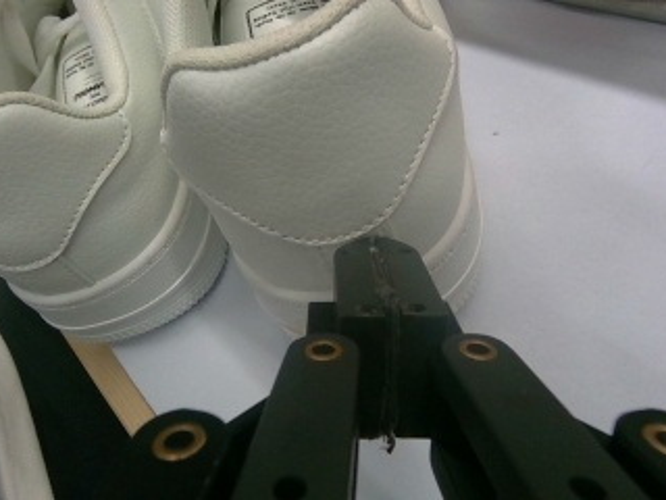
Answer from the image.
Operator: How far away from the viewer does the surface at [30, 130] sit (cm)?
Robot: Around 11.9 centimeters
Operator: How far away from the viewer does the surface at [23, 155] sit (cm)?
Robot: Around 12.2 centimeters
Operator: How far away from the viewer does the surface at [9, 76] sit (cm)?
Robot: Around 19.2 centimeters
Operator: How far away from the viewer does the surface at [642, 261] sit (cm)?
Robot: Around 14.9 centimeters
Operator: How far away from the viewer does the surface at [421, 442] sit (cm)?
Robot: Around 13.9 centimeters
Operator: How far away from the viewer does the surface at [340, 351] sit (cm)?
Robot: Around 7.1 centimeters
